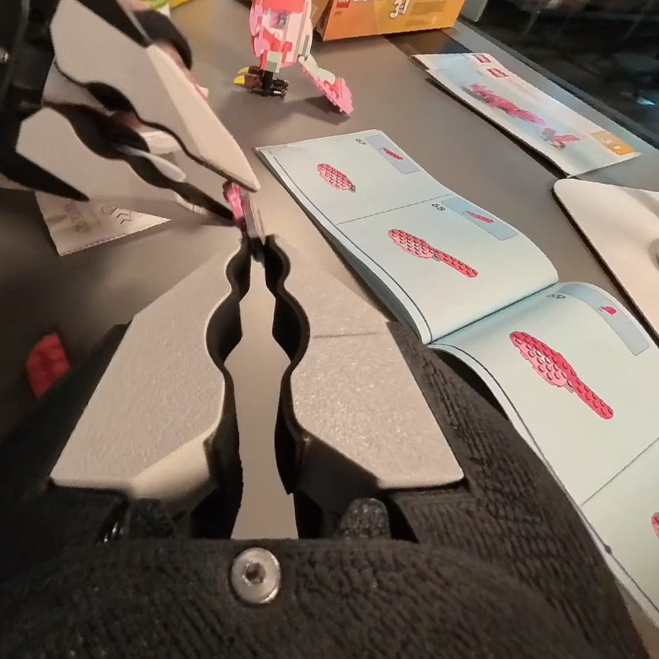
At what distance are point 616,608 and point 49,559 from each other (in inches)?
2.76

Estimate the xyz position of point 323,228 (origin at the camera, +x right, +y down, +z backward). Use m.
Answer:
(-0.006, -0.069, -0.279)

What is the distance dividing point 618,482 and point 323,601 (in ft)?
0.73

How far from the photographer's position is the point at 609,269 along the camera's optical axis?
1.105ft

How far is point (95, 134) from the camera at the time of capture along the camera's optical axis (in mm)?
157

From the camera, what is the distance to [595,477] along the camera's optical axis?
0.23m

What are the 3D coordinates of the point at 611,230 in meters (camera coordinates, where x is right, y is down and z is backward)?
(0.212, -0.082, -0.362)

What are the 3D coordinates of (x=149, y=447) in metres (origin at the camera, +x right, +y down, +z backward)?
(-0.030, 0.019, -0.068)

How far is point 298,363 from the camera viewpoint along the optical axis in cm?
9.2

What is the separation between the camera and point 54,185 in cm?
15.8

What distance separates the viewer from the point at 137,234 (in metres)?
0.23

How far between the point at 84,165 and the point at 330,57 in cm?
40.1

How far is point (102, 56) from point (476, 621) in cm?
18.6

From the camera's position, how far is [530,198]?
371mm

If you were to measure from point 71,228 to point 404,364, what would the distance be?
221 millimetres

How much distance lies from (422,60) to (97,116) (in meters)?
0.45

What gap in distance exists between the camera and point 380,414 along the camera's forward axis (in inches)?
3.13

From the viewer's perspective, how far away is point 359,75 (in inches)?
17.45
